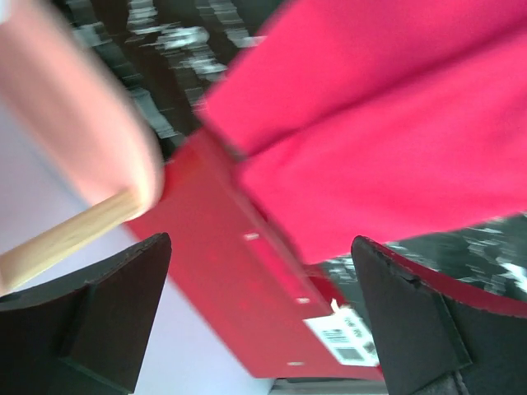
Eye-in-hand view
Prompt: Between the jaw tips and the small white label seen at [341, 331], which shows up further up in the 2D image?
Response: the jaw tips

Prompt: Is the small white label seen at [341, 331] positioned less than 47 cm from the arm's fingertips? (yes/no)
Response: yes

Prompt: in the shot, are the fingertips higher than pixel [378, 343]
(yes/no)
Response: yes

